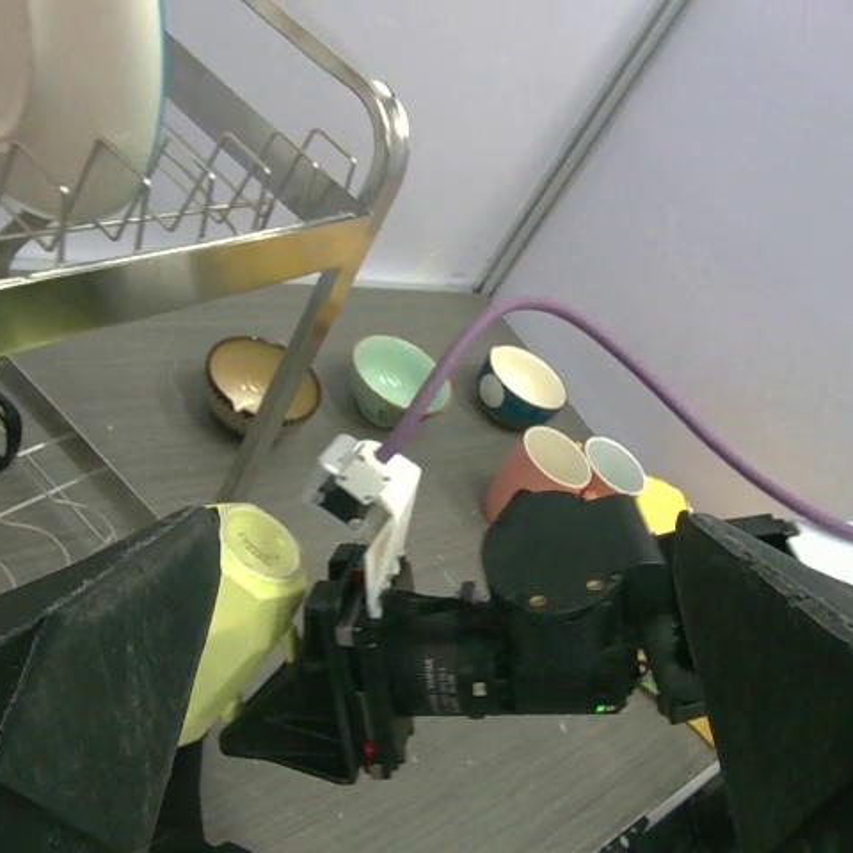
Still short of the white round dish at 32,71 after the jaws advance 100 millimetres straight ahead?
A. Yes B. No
A
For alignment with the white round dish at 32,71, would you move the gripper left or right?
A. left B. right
A
